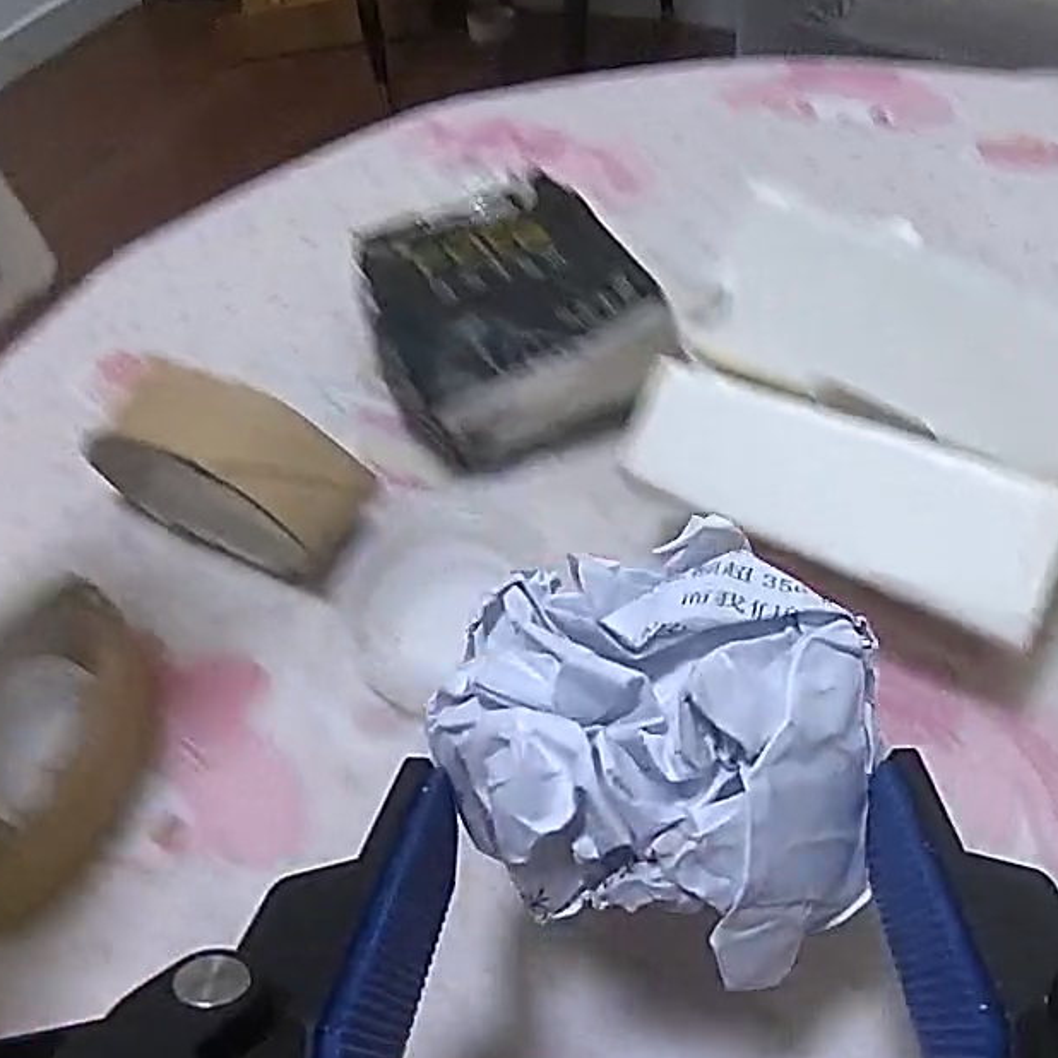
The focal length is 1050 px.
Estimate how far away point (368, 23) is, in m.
1.342
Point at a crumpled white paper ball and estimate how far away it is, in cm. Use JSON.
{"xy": [663, 737], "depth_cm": 11.2}
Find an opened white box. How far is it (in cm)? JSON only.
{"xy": [903, 428], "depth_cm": 17.1}
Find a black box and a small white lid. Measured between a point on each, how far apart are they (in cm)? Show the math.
Black box: pixel (509, 334), depth ~ 20.7 cm
Small white lid: pixel (423, 608), depth ~ 18.9 cm
Offset across the image ~ 5.5 cm
Depth offset = 20.7 - 18.9 = 1.8 cm
Distance = sqrt(offset across the image**2 + depth offset**2) = sqrt(5.5**2 + 1.8**2) = 5.8 cm
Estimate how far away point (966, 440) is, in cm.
16.6
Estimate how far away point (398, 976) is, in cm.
9.0
